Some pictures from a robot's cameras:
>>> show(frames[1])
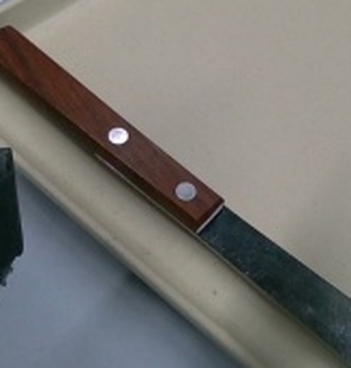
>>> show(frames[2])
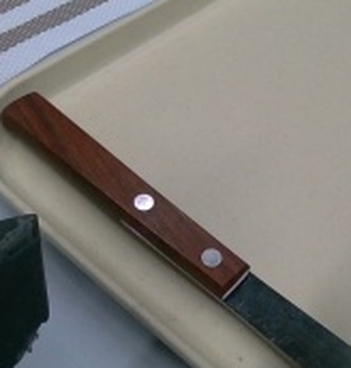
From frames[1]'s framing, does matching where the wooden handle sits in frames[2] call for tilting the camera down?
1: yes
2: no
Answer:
2
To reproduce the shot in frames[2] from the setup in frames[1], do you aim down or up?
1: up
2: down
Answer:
1
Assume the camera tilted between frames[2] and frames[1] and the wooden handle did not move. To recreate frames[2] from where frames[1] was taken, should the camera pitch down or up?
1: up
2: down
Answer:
1
